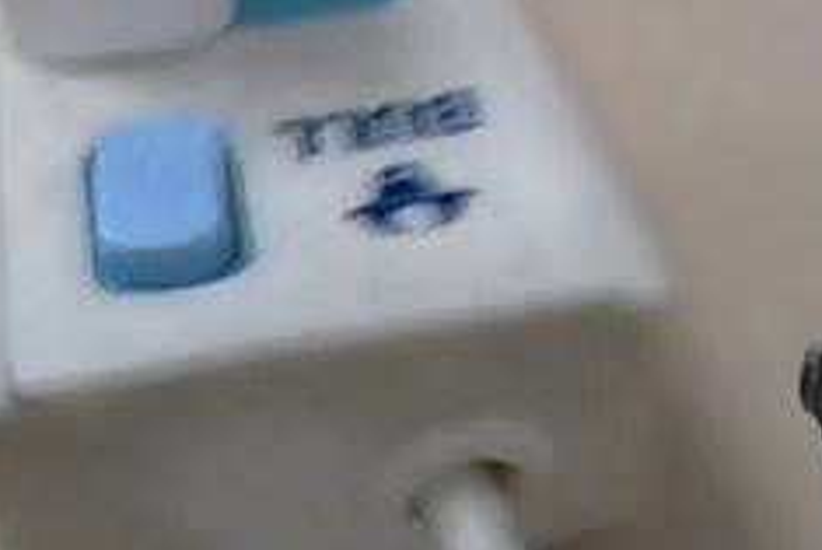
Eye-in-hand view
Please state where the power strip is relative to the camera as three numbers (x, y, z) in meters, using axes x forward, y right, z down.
0.107, 0.002, 0.001
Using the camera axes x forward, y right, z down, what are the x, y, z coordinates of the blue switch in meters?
0.111, -0.010, -0.006
